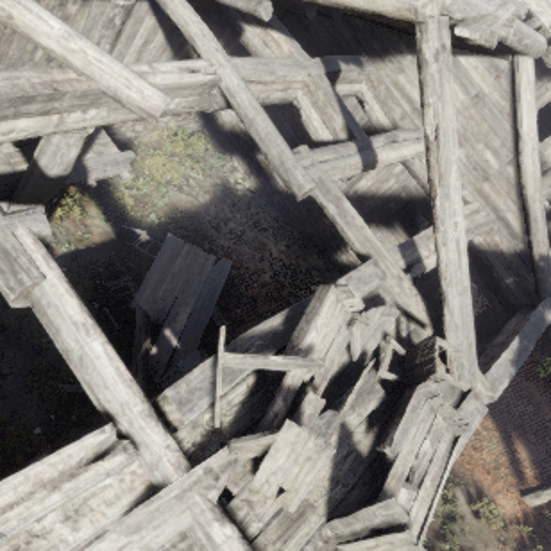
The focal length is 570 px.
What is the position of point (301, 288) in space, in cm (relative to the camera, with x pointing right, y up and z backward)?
(67, -33, -1402)

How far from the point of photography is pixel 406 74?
483 inches

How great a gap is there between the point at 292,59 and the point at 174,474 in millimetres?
7901

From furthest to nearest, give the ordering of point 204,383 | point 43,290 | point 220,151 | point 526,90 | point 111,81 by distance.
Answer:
point 220,151
point 526,90
point 111,81
point 204,383
point 43,290

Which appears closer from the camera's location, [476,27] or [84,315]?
[84,315]

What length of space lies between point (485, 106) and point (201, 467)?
9.56m

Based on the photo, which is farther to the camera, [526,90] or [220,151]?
[220,151]

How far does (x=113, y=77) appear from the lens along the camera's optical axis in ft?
23.7

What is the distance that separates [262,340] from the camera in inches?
260

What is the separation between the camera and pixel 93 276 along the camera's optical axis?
11.3m

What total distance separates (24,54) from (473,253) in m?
9.52

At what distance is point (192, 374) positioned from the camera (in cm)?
586

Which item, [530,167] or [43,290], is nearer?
[43,290]

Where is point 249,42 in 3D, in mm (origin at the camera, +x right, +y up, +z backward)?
(-481, 4579, -11301)

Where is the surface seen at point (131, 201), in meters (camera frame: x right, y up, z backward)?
(-3.17, 1.65, -12.99)

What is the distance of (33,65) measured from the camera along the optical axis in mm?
10331

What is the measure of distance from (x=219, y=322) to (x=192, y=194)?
14.2ft

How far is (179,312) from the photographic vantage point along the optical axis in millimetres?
11036

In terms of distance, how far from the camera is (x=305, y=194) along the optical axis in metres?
8.93

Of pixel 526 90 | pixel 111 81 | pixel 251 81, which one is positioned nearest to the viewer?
pixel 111 81

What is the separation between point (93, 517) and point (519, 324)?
847 centimetres

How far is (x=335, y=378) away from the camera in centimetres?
711

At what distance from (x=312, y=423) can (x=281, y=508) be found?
0.90 meters
